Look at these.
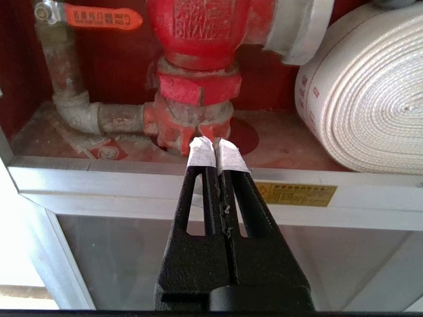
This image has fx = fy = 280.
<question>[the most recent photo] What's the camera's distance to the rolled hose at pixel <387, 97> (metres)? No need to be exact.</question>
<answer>0.31</answer>
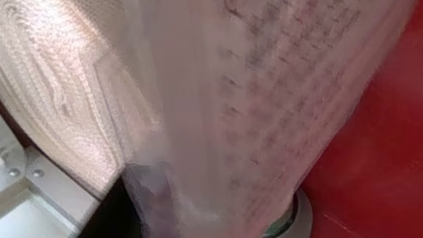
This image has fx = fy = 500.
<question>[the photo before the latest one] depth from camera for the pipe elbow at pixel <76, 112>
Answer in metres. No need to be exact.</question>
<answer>0.34</answer>
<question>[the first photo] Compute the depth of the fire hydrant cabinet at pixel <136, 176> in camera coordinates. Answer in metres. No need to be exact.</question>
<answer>0.32</answer>
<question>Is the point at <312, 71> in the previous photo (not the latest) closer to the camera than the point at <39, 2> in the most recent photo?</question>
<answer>no</answer>
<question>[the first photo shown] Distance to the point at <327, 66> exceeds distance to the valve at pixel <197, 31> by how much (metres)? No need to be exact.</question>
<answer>0.05</answer>
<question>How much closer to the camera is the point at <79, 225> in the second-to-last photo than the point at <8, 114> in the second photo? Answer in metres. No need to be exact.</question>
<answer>0.09</answer>
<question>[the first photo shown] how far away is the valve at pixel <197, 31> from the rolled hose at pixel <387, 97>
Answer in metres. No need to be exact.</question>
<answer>0.21</answer>
